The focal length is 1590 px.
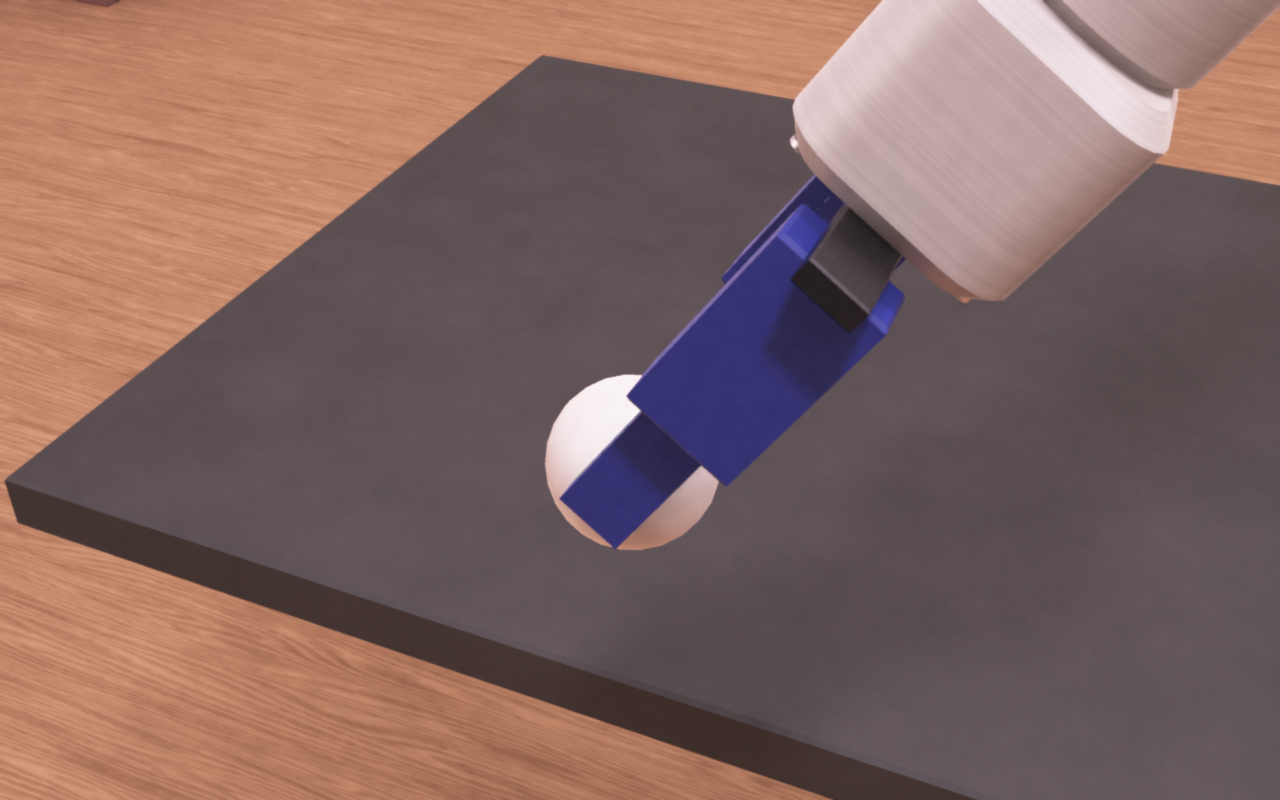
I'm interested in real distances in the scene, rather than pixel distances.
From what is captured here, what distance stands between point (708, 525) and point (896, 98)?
1.460 ft

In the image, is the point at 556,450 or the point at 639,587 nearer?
the point at 556,450

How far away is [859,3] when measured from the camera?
300.5 centimetres

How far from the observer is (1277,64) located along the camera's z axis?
2.747 m

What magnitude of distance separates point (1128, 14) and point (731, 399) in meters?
0.097

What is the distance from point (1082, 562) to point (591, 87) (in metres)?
0.542

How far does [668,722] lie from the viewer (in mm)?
632

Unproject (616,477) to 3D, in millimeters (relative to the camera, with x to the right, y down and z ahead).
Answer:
(-5, 16, 330)

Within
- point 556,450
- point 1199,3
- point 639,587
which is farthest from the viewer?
point 639,587

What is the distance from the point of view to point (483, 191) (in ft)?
3.174

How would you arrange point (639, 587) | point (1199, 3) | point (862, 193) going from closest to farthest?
point (1199, 3), point (862, 193), point (639, 587)

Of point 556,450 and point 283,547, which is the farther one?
point 283,547

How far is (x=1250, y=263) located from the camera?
88.4cm

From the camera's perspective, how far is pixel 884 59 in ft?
0.902

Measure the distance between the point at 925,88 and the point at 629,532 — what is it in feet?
0.376

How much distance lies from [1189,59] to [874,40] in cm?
5.3

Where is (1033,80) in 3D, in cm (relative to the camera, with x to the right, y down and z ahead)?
(6.6, -5.3, 26.6)

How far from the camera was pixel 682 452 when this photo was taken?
1.057 ft

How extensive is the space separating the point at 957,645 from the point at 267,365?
381 millimetres

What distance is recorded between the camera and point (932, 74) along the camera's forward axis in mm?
271

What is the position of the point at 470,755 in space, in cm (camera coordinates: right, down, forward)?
(-15.9, 33.4, 149.5)

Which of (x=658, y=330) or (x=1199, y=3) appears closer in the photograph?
(x=1199, y=3)

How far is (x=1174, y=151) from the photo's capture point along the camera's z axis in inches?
97.86
